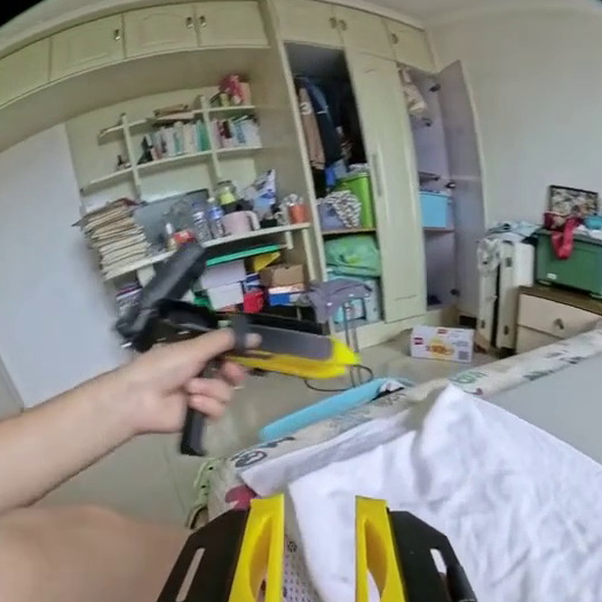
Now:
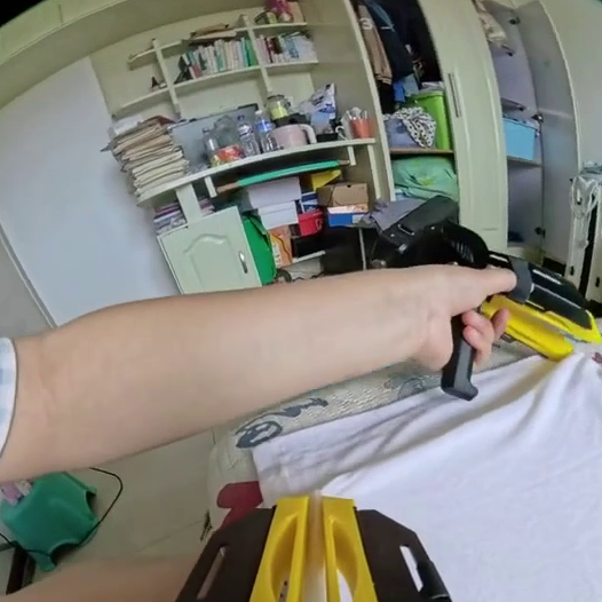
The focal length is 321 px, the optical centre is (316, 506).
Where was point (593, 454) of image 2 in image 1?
[469, 446]
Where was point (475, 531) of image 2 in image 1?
[396, 492]
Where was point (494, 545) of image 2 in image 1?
[408, 497]
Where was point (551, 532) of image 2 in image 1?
[442, 487]
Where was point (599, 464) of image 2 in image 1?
[473, 450]
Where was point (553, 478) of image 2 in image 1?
[442, 462]
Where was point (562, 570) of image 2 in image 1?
[452, 503]
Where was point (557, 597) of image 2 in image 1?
[451, 516]
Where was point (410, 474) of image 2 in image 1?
[354, 470]
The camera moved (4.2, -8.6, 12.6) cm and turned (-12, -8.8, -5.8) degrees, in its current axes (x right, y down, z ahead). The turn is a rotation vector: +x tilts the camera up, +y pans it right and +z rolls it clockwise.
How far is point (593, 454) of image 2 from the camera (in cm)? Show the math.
Match in image 1: (469, 446)
Lens distortion: too large to triangulate
Estimated depth ≈ 19.4 cm
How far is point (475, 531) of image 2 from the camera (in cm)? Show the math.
Match in image 1: (396, 492)
Lens distortion: too large to triangulate
Estimated depth ≈ 18.1 cm
